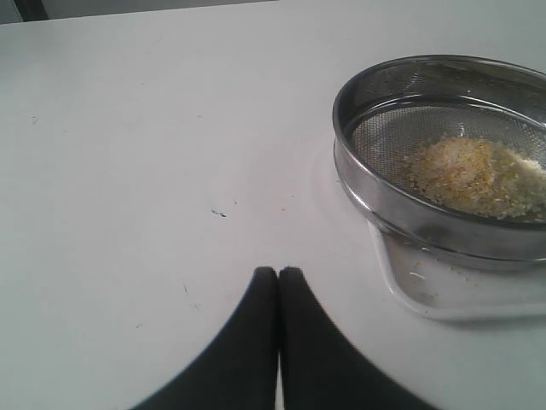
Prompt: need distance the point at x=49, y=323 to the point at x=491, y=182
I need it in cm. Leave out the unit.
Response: 30.3

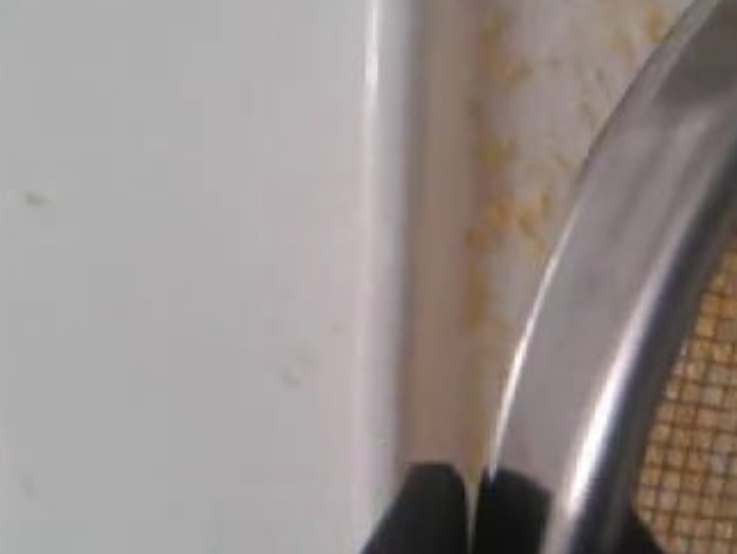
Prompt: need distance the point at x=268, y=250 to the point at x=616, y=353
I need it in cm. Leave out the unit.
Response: 10.9

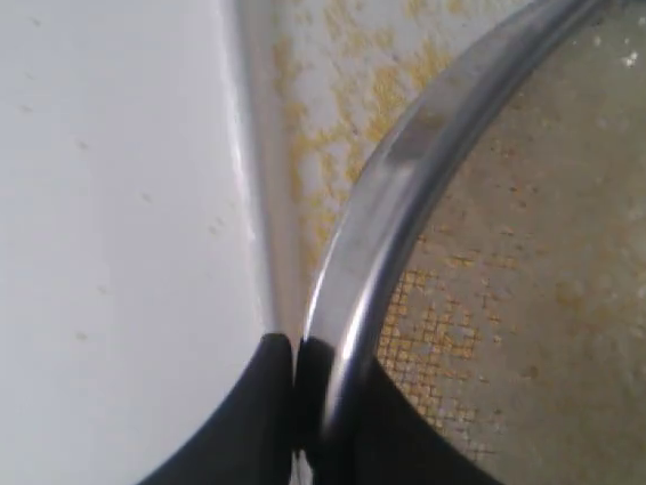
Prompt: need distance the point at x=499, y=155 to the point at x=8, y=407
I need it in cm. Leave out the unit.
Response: 16.7

